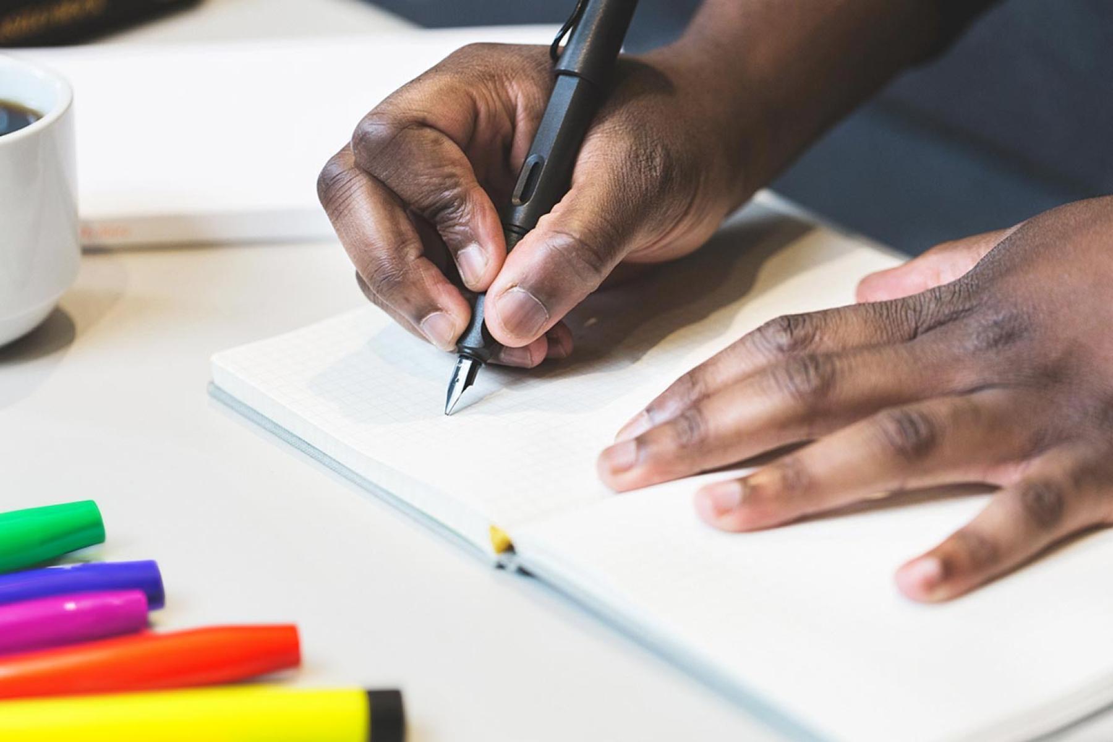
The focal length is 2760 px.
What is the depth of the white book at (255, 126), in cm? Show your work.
Endpoints: (20, 55), (554, 28)
Real span ≈ 18.2 cm
Span in the image = √((554 - 20)² + (55 - 28)²) = 535 px
Depth = focal length · real span / span in the image = 2760 · 18.2 / 535 = 93.9 cm
